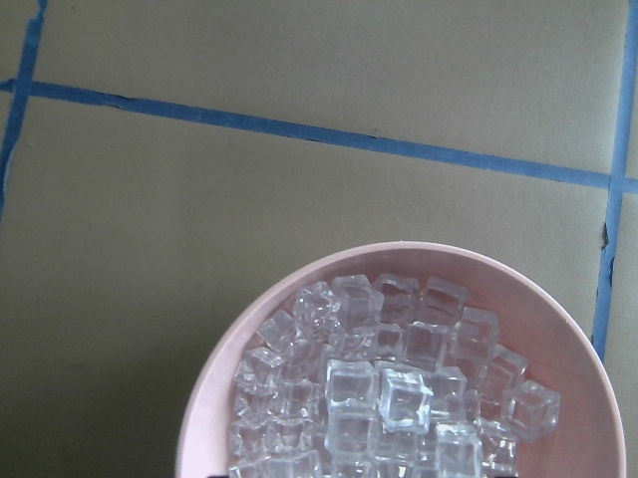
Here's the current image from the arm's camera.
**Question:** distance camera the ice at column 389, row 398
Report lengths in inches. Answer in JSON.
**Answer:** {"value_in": 9.6}

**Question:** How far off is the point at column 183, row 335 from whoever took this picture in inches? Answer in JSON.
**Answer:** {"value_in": 11.7}

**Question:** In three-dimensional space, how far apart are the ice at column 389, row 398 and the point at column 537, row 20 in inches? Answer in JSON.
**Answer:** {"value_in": 11.0}

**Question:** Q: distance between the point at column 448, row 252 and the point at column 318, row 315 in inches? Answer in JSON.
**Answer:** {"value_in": 3.1}

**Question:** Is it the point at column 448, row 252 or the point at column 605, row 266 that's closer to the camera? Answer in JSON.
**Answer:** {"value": "point at column 448, row 252"}

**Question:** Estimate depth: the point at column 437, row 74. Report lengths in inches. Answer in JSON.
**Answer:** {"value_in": 12.5}

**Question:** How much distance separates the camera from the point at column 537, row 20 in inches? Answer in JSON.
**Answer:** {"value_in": 12.8}

